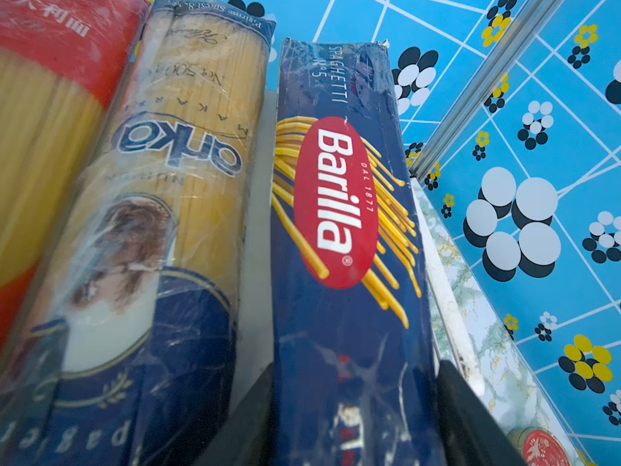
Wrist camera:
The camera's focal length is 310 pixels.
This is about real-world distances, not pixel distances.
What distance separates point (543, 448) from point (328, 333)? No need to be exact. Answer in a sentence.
I get 58 centimetres.
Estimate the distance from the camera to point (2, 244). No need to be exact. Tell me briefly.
Roughly 11 centimetres from the viewpoint.
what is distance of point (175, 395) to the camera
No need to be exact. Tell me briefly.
10 centimetres from the camera.
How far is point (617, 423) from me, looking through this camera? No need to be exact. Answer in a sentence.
Its depth is about 48 centimetres.
